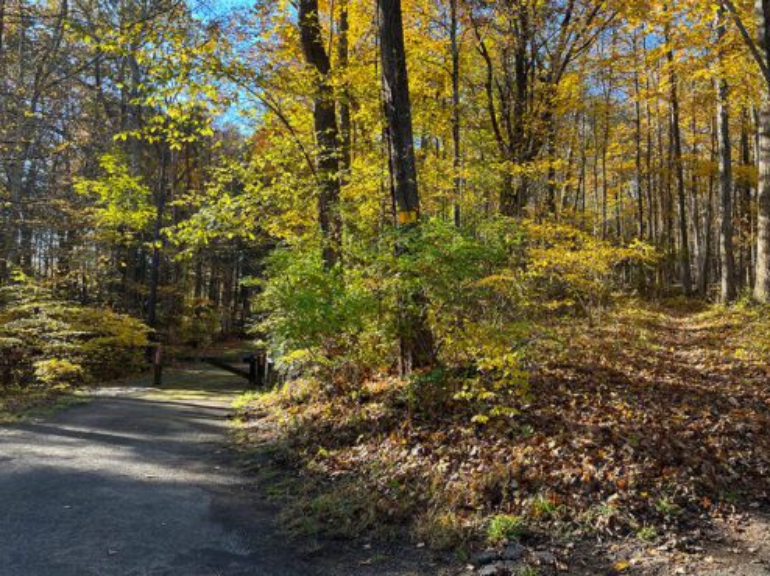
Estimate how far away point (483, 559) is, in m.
3.837
